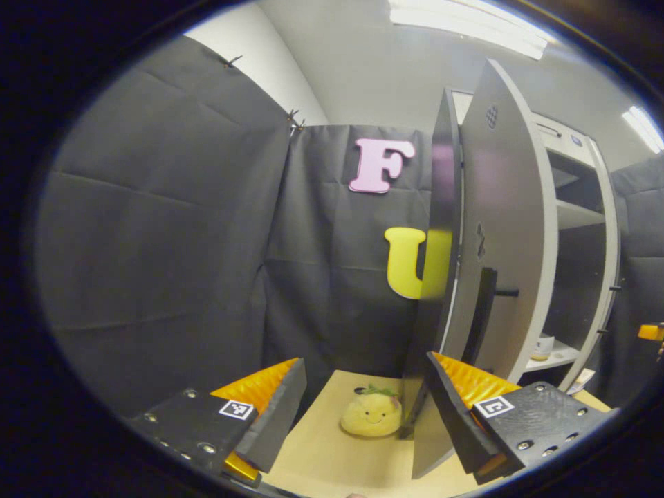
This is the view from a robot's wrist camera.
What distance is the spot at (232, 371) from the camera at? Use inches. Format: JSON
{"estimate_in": 28.5}
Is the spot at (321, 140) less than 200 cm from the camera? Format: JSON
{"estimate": true}
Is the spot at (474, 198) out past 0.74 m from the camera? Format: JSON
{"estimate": false}
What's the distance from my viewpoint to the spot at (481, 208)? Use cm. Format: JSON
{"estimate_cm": 29.0}
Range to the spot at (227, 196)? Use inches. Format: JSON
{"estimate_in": 30.1}
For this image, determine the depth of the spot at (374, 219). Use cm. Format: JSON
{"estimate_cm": 96.8}
